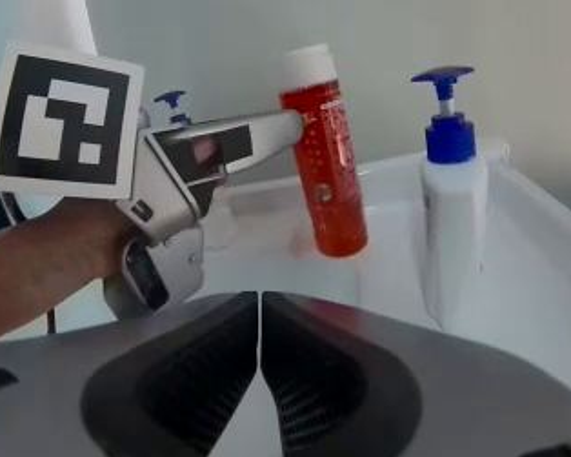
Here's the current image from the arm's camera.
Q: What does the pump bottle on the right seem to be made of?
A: Plastic
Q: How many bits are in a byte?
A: Eight bits
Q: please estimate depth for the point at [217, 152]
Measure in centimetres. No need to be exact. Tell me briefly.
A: The point at [217, 152] sits 16 cm from the camera.
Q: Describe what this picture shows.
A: A hand-held gripper with a square marker on it is at a red bottle with a white cap, near white bottles with blue pump tops on a white surface.
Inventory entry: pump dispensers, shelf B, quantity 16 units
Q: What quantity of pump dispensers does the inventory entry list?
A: 16 units
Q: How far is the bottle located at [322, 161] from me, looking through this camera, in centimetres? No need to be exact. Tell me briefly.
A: The bottle located at [322, 161] lies at roughly 24 cm from the camera.
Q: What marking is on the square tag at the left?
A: It has a black and white blocky pattern, like a machine-readable code.
